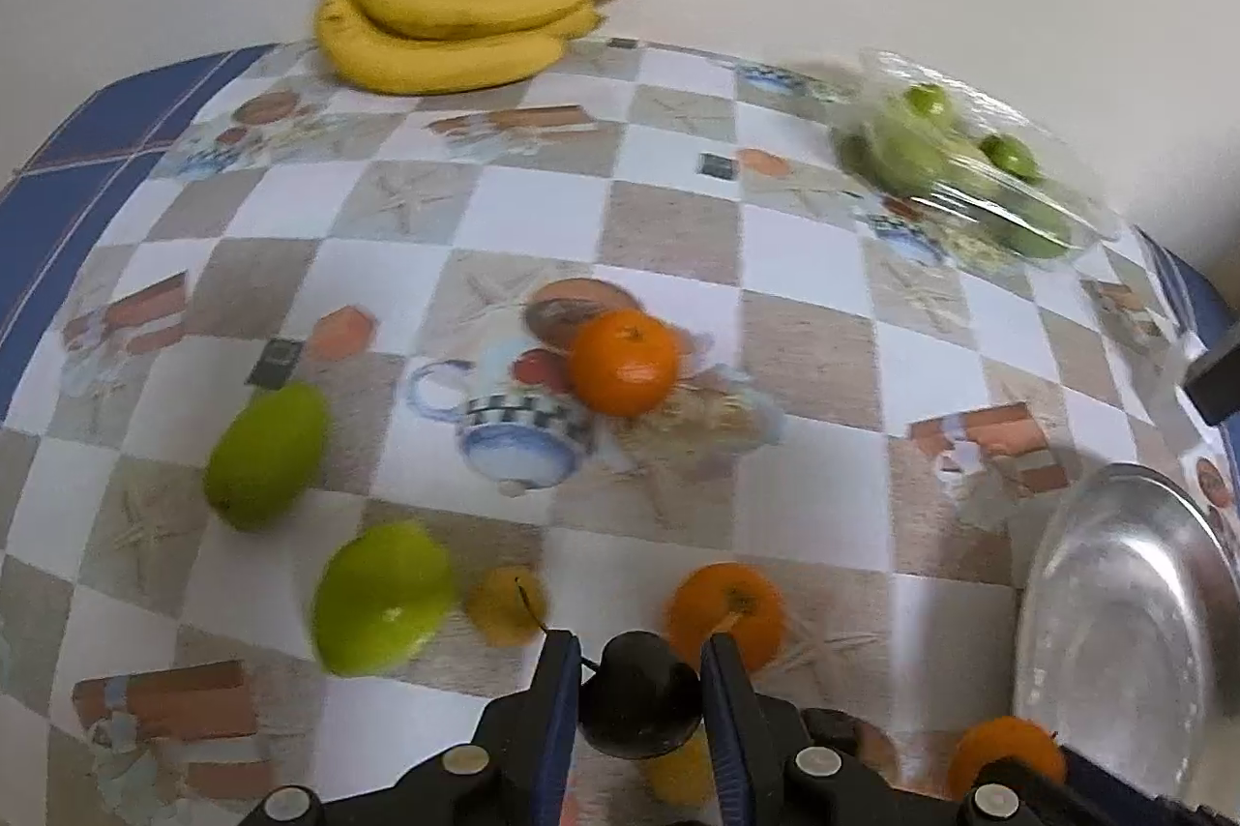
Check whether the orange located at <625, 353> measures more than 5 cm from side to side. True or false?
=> false
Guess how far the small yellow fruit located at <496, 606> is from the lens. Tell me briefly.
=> Roughly 17.0 cm from the viewpoint.
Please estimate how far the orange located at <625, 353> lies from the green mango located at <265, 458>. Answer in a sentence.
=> It's about 12.6 cm.
